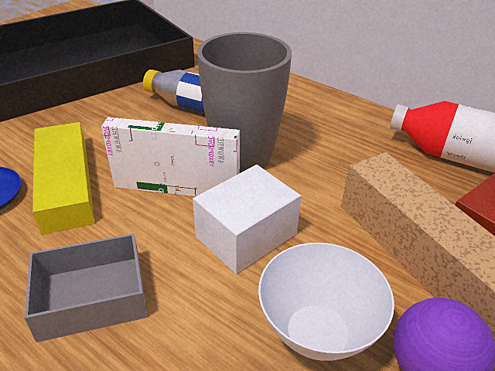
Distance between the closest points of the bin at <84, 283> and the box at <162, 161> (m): 0.090
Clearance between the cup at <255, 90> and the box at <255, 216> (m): 0.038
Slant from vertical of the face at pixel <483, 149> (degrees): 12
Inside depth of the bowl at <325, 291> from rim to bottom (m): 0.050
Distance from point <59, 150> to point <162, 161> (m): 0.121
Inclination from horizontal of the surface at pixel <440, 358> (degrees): 50
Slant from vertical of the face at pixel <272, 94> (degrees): 3
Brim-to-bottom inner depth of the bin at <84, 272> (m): 0.030
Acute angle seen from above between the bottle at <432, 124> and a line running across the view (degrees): 28
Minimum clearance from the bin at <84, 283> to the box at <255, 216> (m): 0.056
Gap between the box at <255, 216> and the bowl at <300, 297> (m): 0.038
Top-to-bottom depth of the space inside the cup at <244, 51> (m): 0.126
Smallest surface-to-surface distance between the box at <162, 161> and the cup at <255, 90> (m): 0.017
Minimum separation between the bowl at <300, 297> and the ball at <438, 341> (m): 0.008
